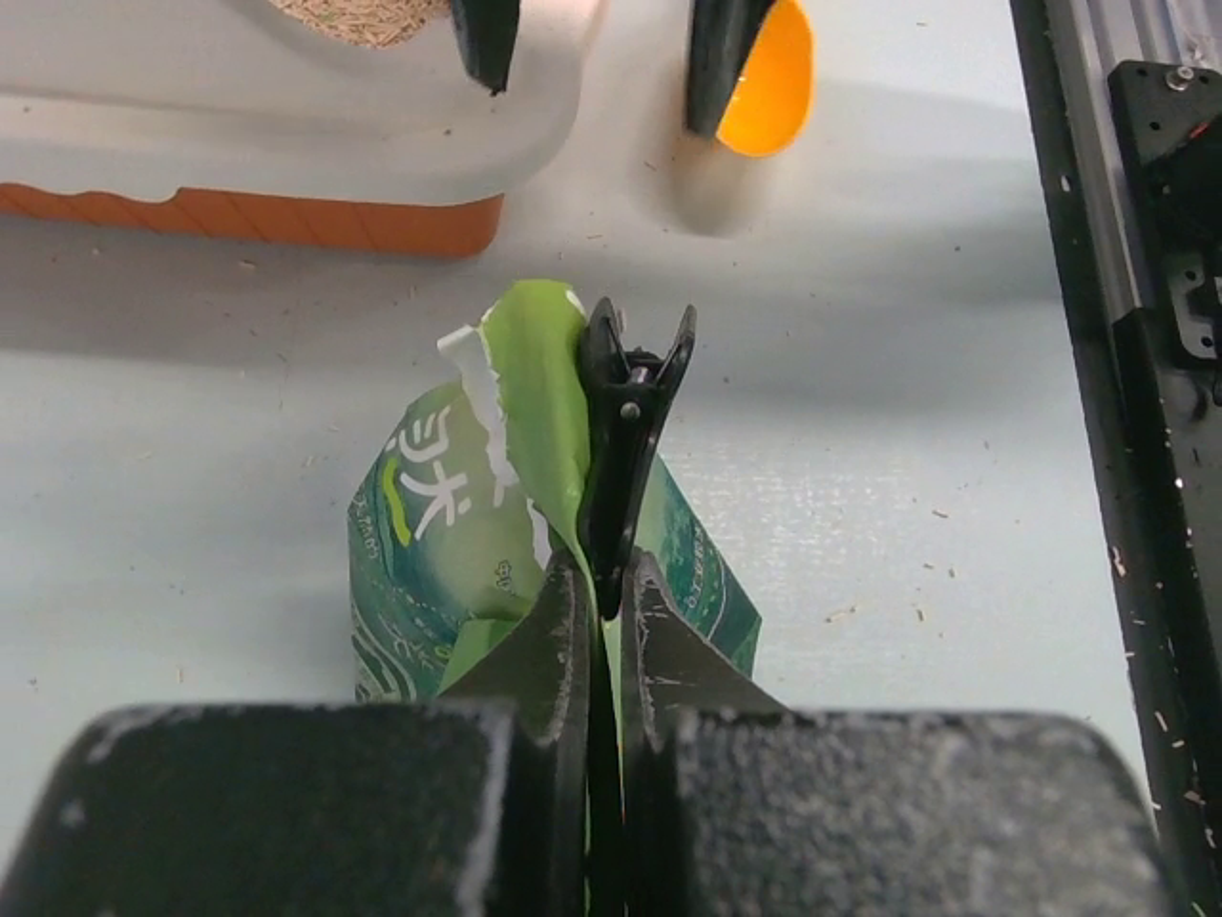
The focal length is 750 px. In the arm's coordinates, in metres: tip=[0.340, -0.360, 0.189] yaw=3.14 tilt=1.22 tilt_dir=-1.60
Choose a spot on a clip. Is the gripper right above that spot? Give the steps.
Clip: pixel (621, 411)
Spot straight below the gripper: (608, 553)
Offset right in the picture: about 0.003 m
Offset up in the picture: about 0.027 m
Picture right, in the arm's axes = (cos(yaw), sin(yaw)) = (cos(3.14), sin(3.14)) = (-1.000, 0.002)
Picture up, in the arm's axes = (-sin(yaw), cos(yaw)) = (-0.002, -1.000)
Move = offset right * picture right + offset up * picture up = 0.003 * (-1.000, 0.002) + 0.027 * (-0.002, -1.000) = (-0.003, -0.027) m
Target = tip + move = (0.340, -0.360) + (-0.003, -0.027) = (0.337, -0.387) m
Length of the move = sqrt((-0.003)^2 + (-0.027)^2) = 0.027 m
Lined up (within 0.02 m)? 0.027 >= 0.02, so no
